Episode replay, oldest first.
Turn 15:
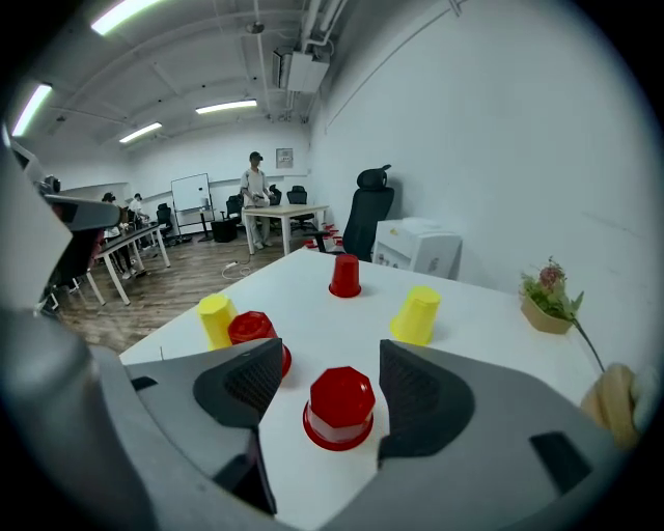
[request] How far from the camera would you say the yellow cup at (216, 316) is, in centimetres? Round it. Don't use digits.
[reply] Sixteen centimetres.
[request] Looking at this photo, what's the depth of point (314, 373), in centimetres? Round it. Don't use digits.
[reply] Eighteen centimetres.
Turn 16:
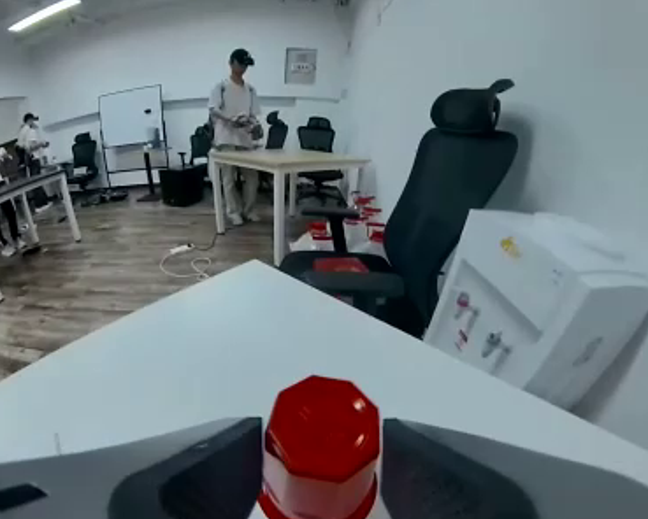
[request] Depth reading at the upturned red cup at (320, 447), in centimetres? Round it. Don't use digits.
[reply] Eight centimetres.
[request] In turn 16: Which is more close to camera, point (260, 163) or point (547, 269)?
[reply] Point (547, 269).
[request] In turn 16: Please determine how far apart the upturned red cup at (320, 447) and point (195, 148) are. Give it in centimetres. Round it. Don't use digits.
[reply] Four hundred fifty-six centimetres.
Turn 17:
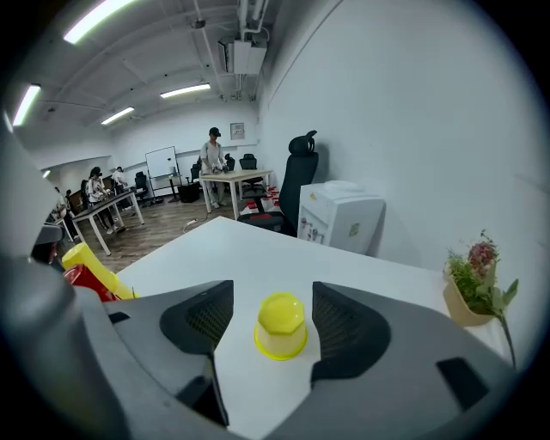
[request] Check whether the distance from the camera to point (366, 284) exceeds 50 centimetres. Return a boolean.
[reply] False
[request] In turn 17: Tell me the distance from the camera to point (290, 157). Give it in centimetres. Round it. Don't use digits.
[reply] One hundred ten centimetres.
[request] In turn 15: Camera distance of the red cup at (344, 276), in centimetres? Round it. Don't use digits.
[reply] Thirty-one centimetres.
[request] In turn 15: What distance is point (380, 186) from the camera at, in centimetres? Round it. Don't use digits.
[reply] Ninety centimetres.
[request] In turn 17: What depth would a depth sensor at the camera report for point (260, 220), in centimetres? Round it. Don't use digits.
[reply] Seventy-nine centimetres.
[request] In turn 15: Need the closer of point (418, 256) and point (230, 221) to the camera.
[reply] Point (418, 256).
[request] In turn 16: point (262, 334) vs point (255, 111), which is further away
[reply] Point (255, 111).
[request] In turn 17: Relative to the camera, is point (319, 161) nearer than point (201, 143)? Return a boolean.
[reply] True
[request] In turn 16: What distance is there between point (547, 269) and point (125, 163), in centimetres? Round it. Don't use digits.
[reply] Five hundred fifty-two centimetres.
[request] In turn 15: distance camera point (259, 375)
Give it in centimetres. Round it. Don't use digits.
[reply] Seven centimetres.
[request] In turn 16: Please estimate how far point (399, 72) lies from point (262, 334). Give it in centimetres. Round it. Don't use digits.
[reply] Two hundred seven centimetres.
